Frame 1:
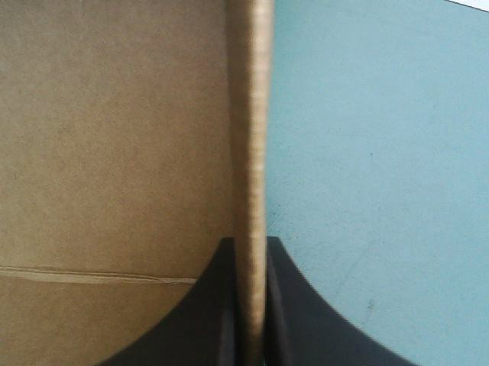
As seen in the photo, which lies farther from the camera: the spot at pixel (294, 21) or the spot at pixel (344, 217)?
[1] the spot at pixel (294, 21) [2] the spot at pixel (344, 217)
1
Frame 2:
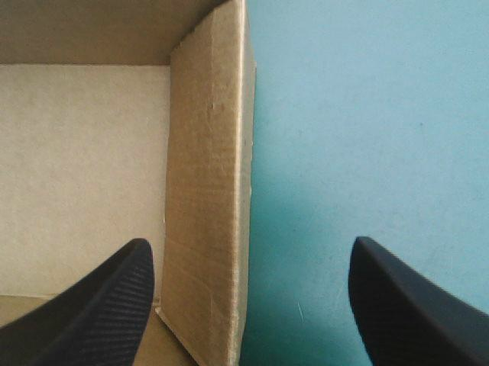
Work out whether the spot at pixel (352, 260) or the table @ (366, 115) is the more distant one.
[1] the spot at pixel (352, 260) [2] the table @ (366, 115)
2
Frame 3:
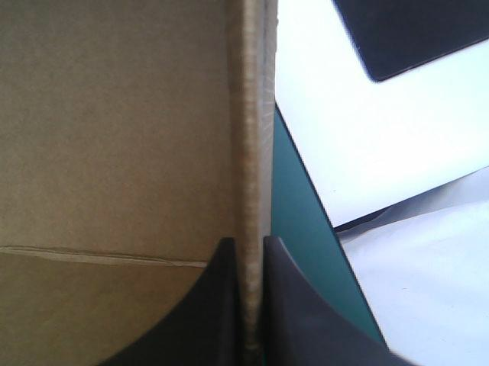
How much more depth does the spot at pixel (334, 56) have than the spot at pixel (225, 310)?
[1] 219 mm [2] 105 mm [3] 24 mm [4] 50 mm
1
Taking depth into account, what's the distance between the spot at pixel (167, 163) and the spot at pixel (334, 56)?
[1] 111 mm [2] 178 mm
2
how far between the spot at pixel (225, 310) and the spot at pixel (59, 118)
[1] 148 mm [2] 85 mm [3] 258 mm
1
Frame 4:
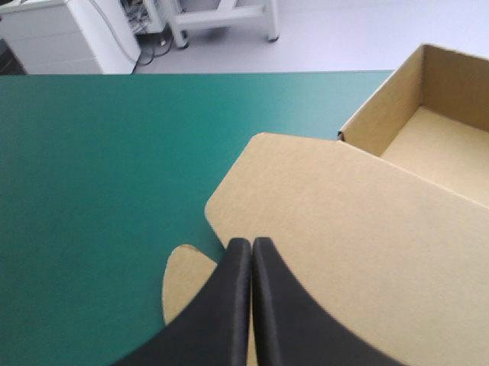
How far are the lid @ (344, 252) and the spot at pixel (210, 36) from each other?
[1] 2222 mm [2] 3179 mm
1
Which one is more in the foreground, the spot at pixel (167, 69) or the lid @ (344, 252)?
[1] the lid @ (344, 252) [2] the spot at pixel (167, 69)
1
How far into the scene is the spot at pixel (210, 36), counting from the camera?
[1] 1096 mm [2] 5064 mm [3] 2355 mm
3
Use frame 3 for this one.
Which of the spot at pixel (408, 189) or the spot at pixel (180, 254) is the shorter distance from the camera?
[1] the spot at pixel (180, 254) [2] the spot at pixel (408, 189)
1
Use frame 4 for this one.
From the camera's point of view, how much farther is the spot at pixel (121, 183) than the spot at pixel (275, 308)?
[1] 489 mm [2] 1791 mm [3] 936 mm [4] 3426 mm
1
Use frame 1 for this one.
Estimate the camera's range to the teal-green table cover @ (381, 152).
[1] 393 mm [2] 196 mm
1
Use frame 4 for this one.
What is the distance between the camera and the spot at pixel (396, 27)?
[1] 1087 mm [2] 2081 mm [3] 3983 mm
2
